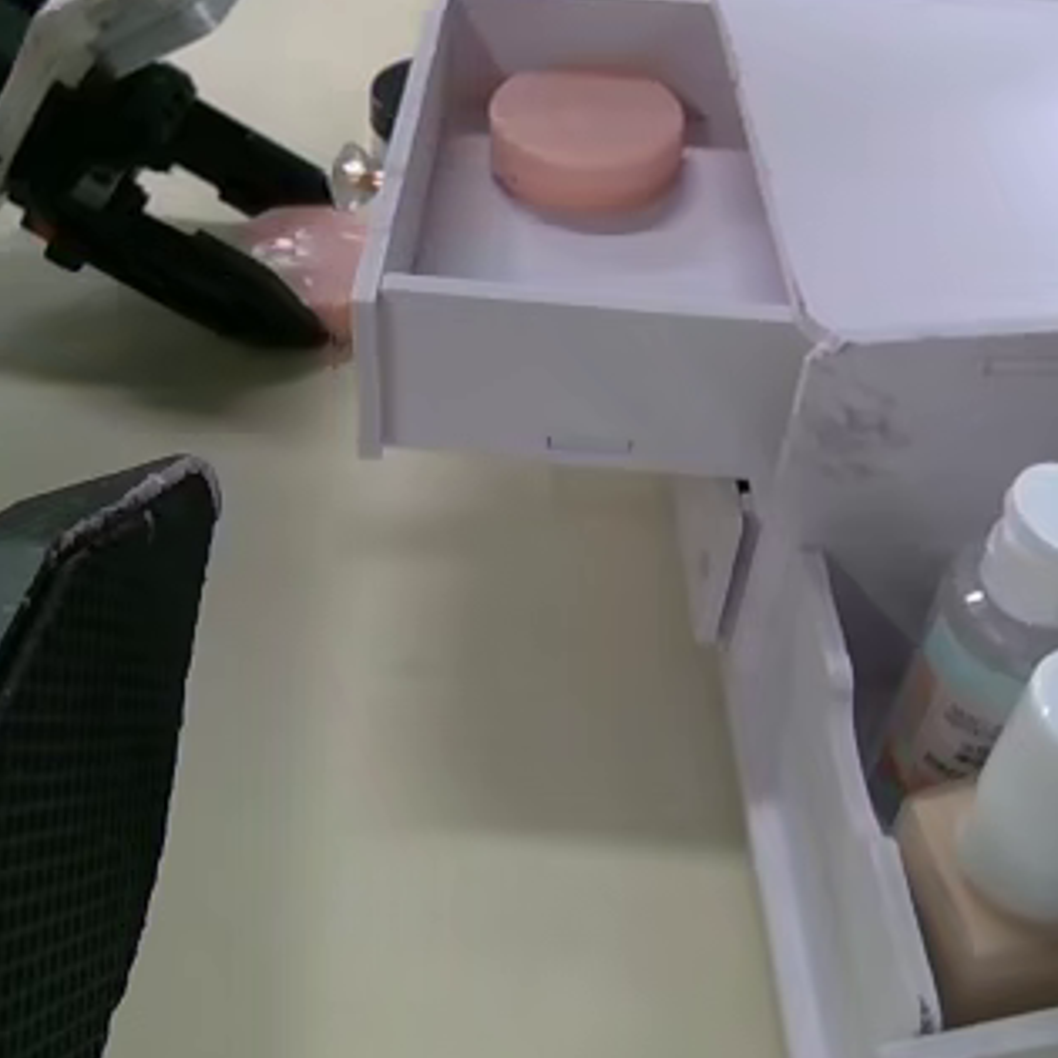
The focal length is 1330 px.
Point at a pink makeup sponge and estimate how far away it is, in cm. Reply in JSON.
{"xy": [582, 142], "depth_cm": 34.4}
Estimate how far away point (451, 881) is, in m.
0.28
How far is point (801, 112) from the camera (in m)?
0.31
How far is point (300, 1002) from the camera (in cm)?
26.1
